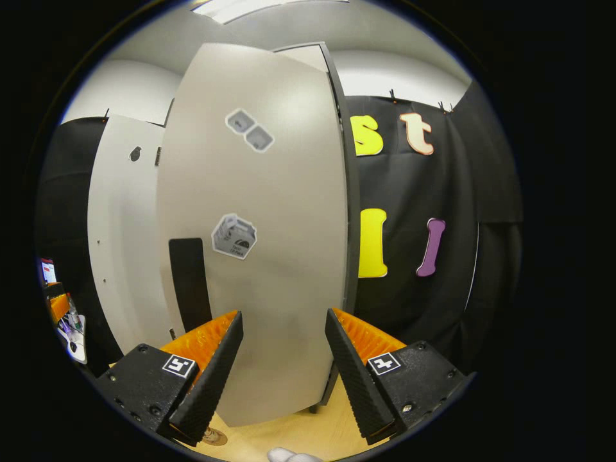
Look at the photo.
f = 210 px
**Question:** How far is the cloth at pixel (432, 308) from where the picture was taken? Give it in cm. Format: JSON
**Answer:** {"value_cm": 84.7}

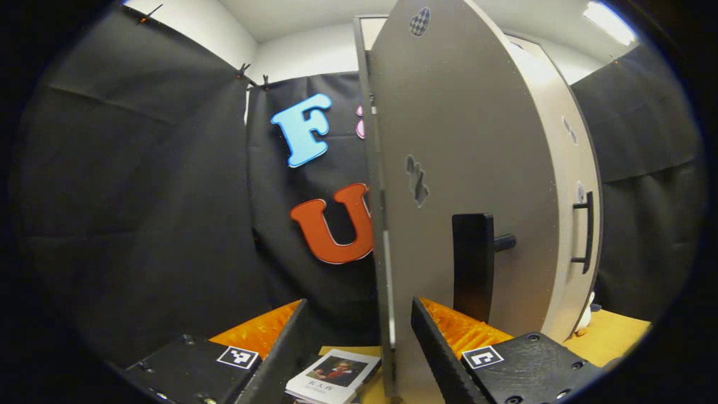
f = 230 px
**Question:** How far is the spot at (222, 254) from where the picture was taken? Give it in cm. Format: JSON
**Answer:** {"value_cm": 63.3}

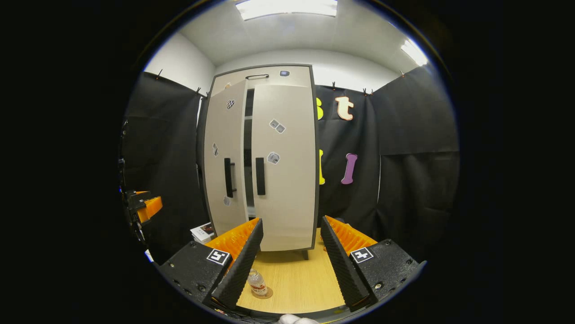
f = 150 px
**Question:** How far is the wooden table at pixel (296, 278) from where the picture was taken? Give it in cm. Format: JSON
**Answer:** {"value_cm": 49.0}

